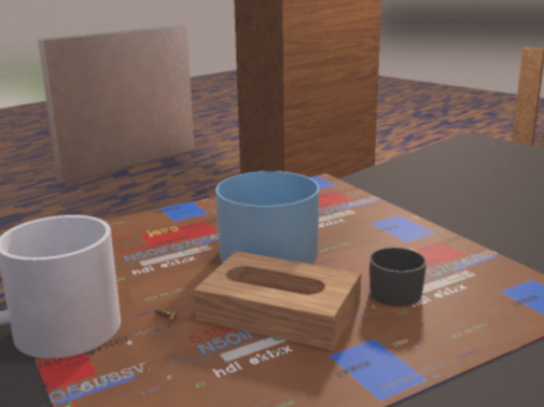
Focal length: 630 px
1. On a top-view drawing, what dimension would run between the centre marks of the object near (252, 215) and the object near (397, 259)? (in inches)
5.4 inches.
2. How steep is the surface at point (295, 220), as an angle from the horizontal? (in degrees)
90 degrees.
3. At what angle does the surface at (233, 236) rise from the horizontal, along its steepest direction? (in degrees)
89 degrees.
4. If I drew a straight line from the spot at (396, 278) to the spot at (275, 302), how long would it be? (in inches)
4.1 inches.
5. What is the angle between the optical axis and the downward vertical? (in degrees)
69 degrees.
